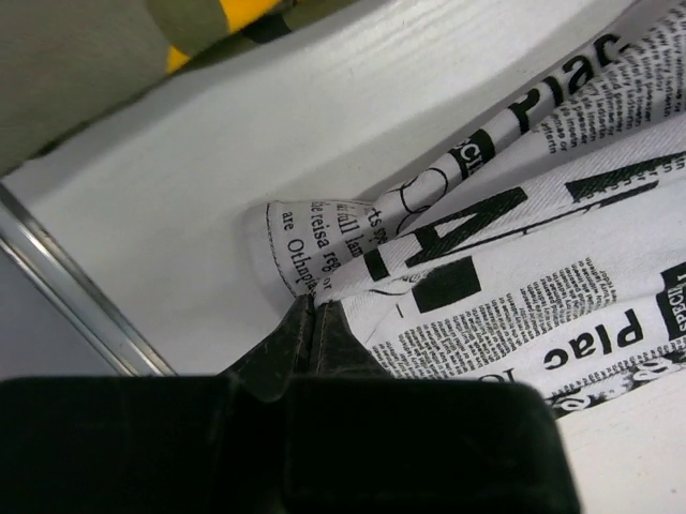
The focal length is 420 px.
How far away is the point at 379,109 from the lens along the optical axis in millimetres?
177

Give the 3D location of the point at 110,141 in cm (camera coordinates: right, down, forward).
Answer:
(-9.5, -5.1, 17.7)

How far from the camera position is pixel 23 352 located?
8.19 inches

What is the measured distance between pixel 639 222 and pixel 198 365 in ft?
0.710

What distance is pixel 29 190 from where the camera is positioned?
7.25 inches

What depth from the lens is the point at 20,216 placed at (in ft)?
0.620

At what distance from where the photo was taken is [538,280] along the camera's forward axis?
0.177 metres

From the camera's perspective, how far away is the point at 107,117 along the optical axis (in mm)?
173

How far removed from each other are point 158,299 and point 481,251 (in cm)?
15.4

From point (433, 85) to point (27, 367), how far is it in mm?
236

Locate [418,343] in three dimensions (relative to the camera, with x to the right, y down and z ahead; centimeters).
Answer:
(3.7, 3.7, 18.7)

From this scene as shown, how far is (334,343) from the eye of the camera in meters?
0.100

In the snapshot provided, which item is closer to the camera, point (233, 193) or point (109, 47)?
point (109, 47)

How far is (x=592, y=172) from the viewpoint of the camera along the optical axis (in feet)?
0.513

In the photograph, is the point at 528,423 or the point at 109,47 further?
the point at 109,47

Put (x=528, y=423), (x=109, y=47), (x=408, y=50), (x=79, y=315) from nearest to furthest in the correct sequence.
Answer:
(x=528, y=423) < (x=109, y=47) < (x=408, y=50) < (x=79, y=315)

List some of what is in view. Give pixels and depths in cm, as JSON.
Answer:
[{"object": "white counter", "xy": [205, 182], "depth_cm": 18.6}, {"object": "trousers", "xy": [515, 237], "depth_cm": 16.9}, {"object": "camouflage garment", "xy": [98, 55], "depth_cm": 10.8}]

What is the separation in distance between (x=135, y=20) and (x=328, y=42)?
81 millimetres
